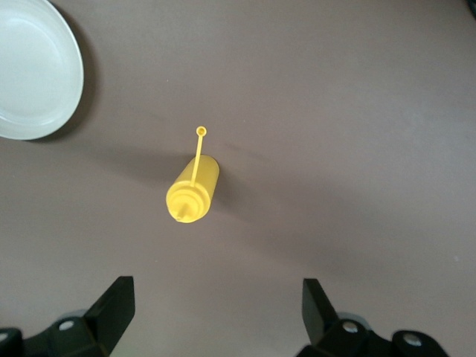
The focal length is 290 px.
Is moving up or moving down in the wrist cam view what aims the gripper at the yellow squeeze bottle? Answer in JSON.

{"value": "up"}

Along the tool's pointing axis, how far past the tip is the yellow squeeze bottle? In cm, please. Answer in JSON.

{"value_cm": 13.4}

With respect to the gripper, is the yellow squeeze bottle located on the left or on the right? Answer in JSON.

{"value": "left"}

